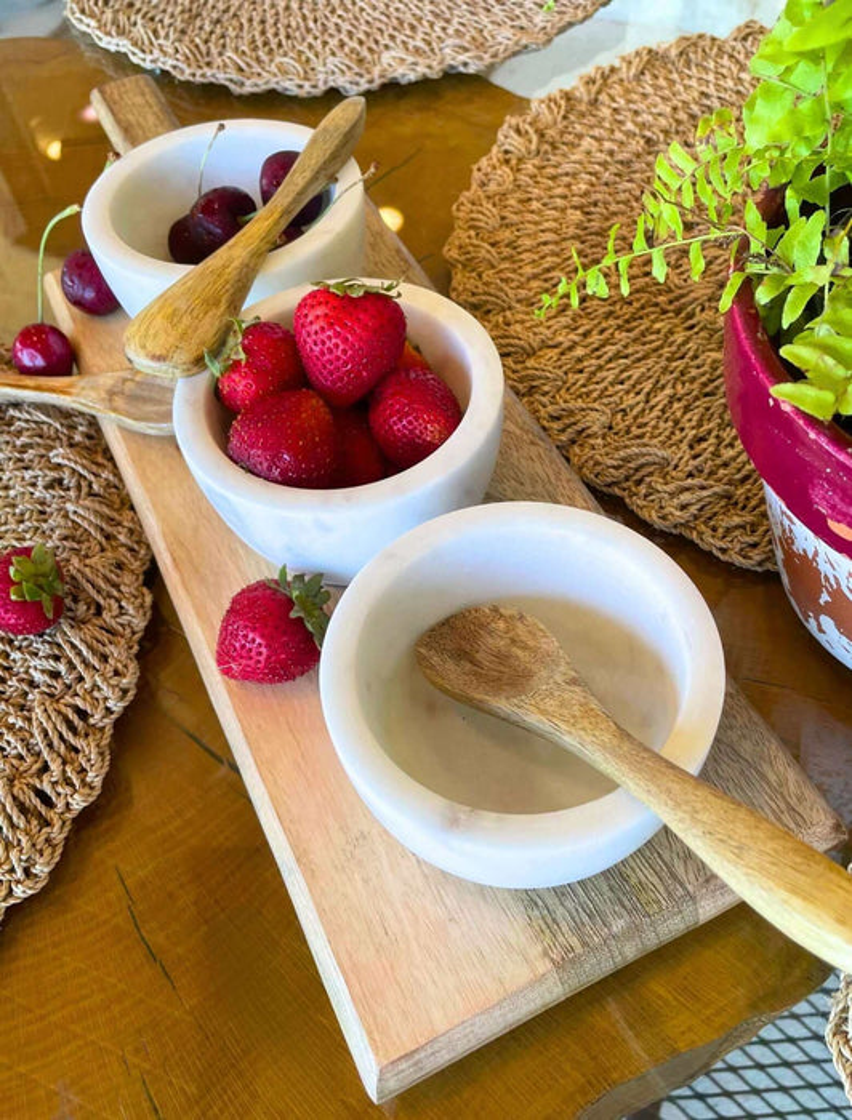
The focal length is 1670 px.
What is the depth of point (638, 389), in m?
0.555
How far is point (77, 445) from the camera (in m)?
0.576
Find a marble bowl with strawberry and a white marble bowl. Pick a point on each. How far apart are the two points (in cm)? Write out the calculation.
Marble bowl with strawberry: at (353, 508), depth ≈ 46.8 cm
White marble bowl: at (497, 762), depth ≈ 46.8 cm
Offset across the image ≈ 8.2 cm
Depth offset = 46.8 − 46.8 = 0.0 cm
Total distance = √(offset across the image² + depth offset²) = √(8.2² + 0.0²) = 8.2 cm
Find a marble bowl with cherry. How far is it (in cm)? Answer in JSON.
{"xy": [172, 194], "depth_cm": 59.4}
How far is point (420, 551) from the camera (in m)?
0.460
